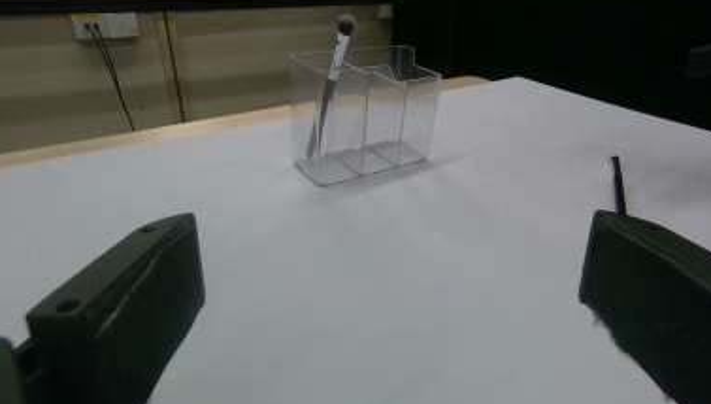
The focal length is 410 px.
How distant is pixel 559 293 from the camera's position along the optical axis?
26.1 cm

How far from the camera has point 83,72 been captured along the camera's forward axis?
48.85 inches

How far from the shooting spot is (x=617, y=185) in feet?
1.24

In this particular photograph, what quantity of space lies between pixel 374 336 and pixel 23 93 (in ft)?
4.66

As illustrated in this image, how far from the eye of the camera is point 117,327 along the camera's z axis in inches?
2.39

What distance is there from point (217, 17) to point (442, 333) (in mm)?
1502

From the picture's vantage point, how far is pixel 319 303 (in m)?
0.24

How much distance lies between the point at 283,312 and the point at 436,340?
8.7 centimetres

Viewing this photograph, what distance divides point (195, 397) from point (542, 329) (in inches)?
7.40

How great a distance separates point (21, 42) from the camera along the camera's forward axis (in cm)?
112.5

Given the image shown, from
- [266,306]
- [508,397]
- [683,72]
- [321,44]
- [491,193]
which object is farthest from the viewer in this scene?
[321,44]

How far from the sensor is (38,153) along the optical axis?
1.436 feet

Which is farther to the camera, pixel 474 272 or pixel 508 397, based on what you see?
pixel 474 272

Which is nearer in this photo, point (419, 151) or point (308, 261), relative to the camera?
point (308, 261)

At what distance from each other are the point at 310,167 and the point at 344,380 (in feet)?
0.66

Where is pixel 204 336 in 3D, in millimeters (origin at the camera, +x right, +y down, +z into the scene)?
(-81, 72, 218)

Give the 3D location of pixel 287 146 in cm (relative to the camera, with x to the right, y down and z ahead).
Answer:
(-7.1, -5.8, 42.9)

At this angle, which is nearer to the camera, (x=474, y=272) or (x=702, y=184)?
(x=474, y=272)

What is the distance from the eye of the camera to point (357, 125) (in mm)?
345

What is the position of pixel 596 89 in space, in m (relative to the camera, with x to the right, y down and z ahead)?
(0.649, -0.302, 1.100)

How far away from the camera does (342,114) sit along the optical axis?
13.02 inches

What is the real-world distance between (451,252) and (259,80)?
1512mm

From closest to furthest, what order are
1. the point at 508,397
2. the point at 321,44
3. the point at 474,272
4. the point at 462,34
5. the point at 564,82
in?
the point at 508,397
the point at 474,272
the point at 564,82
the point at 462,34
the point at 321,44
